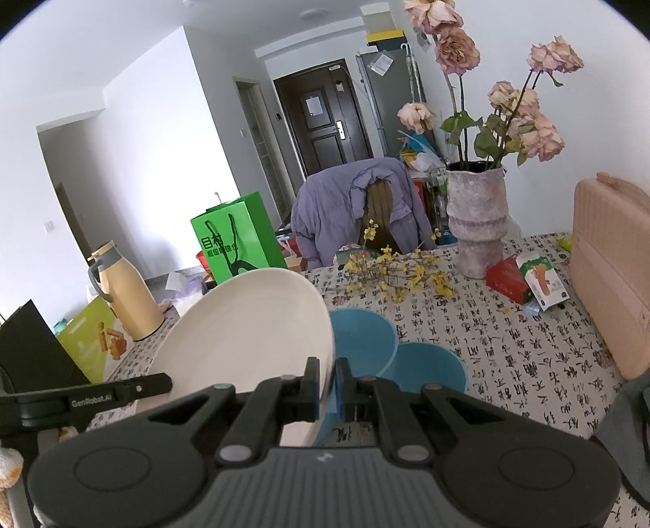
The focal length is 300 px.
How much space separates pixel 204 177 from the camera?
293.2 centimetres

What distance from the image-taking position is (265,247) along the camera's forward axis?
76.3cm

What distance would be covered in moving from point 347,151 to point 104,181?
3.888 metres

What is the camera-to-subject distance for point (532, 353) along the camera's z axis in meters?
0.421

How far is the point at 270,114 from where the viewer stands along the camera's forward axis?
4047 millimetres

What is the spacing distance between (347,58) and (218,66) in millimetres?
2271

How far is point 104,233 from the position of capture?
3.521m

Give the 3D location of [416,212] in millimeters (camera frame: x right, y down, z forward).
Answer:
(413, -369, 1305)

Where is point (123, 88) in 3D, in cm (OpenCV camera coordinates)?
(-239.0, -242.3, 233.0)

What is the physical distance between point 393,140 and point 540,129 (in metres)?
2.951

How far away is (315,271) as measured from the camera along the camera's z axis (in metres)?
0.911

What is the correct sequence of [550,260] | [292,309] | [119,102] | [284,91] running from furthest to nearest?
[284,91] > [119,102] > [550,260] > [292,309]

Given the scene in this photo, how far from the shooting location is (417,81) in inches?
97.04

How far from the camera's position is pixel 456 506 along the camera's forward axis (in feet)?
0.124

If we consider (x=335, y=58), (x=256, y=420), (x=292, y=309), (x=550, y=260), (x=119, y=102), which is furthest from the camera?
(x=335, y=58)

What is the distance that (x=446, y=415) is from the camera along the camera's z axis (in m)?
0.068

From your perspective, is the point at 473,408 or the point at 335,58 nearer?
the point at 473,408

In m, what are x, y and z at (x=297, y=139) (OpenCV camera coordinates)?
(-0.495, -2.674, 4.760)

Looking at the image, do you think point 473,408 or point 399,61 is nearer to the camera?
point 473,408

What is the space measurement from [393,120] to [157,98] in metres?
2.617

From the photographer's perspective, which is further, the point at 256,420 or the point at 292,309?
the point at 292,309

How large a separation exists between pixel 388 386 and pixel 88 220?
16.587 feet

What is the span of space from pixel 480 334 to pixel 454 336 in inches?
2.02
